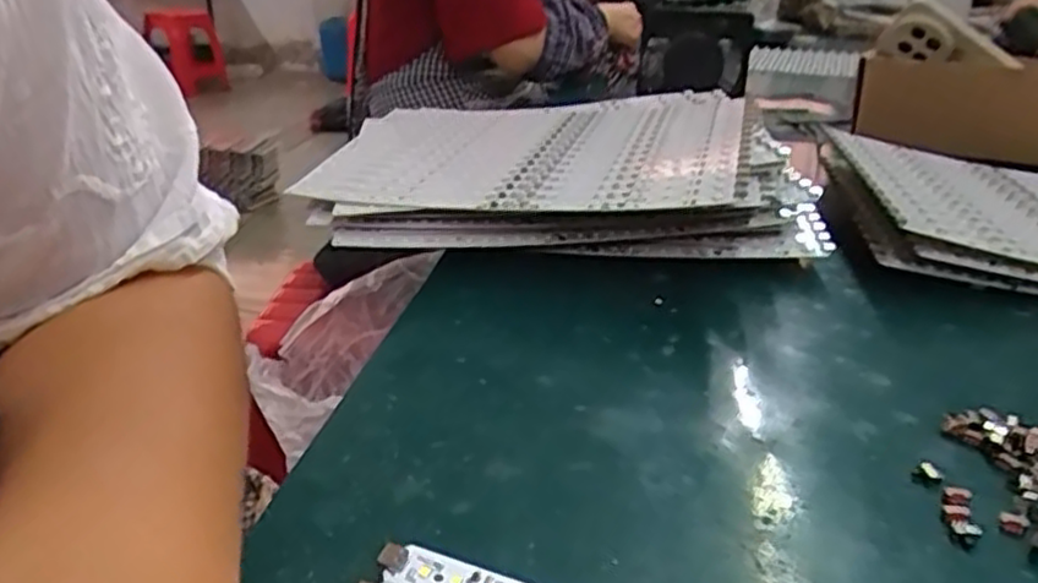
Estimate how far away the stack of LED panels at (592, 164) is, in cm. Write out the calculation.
Opposite edges: (287, 191), (820, 191)
Physical size ≈ 39.7 cm
Size in the image = 820 - 287 = 533 px
Focal length ≈ 810 px
Distance from the camera = focal length × physical size / size in the image = 810 × 39.7 / 533 = 60.3 cm
